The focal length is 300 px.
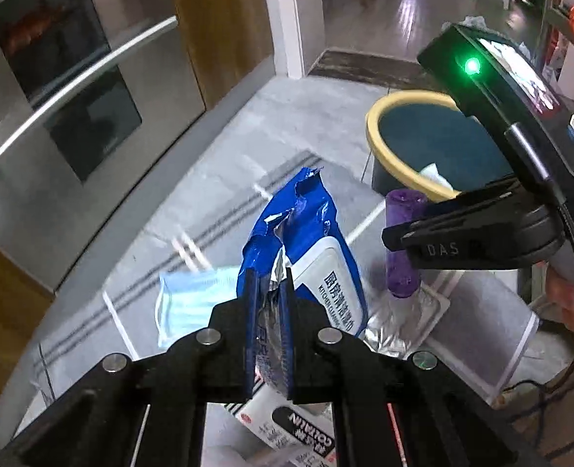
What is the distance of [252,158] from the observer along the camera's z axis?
78.3cm

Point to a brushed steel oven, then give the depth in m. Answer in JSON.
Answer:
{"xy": [23, 80], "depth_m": 0.283}

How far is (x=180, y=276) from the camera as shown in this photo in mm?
307

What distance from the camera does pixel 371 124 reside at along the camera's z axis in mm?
392

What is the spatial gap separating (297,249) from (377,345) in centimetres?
17.2

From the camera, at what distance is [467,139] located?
0.46 meters

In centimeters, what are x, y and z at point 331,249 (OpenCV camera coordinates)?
(2.4, 0.9, 16.3)

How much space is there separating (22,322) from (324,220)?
602 mm

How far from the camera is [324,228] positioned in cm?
16.7

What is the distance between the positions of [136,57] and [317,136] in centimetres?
51.5

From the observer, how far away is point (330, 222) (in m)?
0.17

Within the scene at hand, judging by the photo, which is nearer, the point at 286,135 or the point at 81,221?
the point at 81,221

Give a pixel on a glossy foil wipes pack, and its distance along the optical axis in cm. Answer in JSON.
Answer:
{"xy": [302, 257], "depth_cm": 15.6}

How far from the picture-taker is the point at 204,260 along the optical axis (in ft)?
1.14

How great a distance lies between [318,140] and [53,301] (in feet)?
2.50

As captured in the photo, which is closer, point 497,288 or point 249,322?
point 249,322

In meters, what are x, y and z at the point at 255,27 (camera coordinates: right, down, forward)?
(-0.094, -0.659, 0.807)

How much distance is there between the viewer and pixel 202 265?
0.34 metres

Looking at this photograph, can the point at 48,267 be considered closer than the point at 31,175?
No
